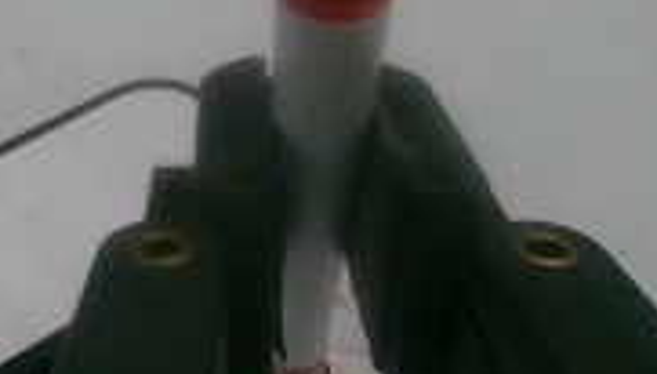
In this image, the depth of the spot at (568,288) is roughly 70mm.
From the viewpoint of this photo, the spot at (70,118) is 208mm away.
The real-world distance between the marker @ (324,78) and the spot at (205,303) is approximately 29mm.
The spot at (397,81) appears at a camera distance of 96mm.
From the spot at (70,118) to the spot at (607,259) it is 166mm.
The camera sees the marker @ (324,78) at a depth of 83mm.
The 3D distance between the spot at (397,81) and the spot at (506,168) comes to 133mm.
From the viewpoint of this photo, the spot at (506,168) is 223mm away.
